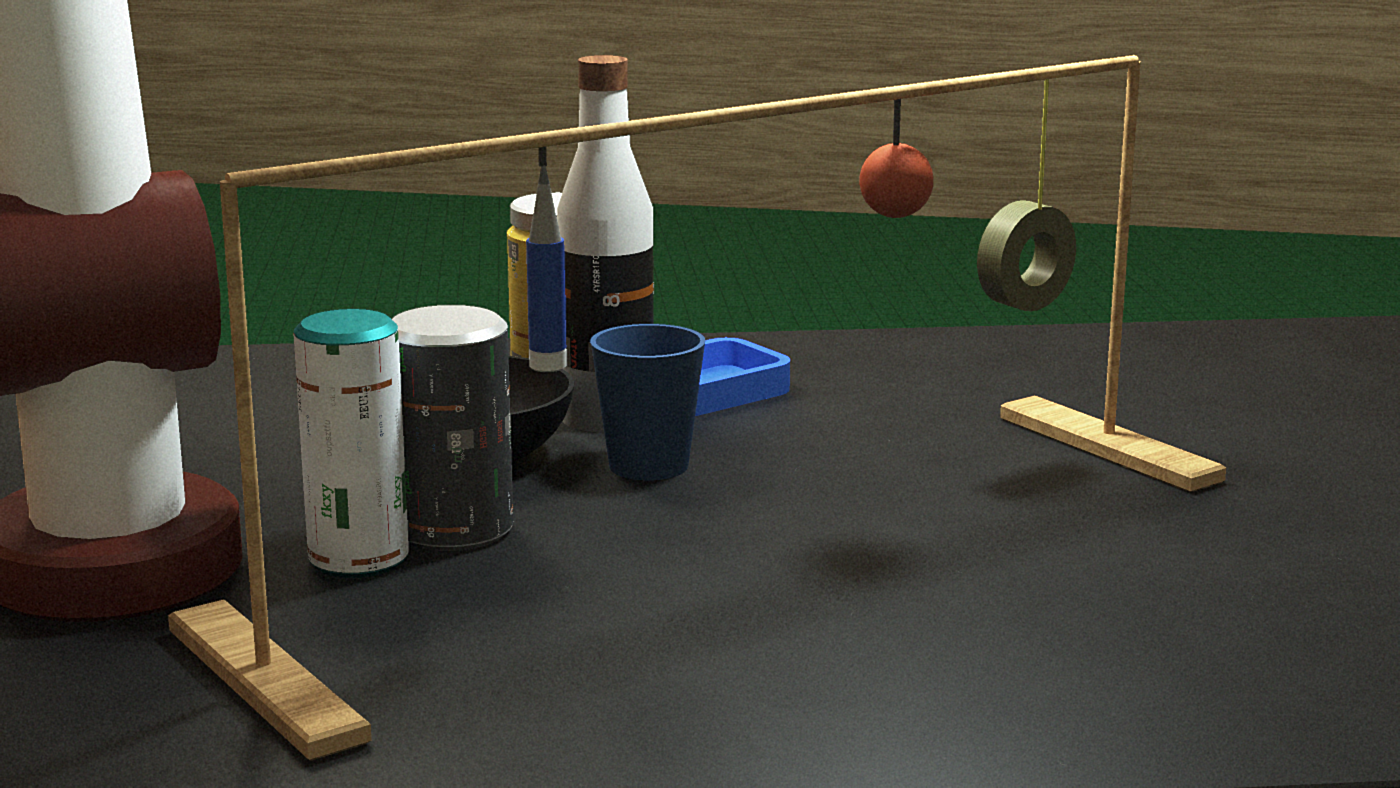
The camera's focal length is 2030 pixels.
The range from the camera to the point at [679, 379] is 1.182 m.
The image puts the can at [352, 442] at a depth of 1.039 m.
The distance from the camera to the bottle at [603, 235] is 1.244 m.
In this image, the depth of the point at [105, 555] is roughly 1.006 m.
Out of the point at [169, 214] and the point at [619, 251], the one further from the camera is the point at [619, 251].
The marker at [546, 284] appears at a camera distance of 0.971 m.
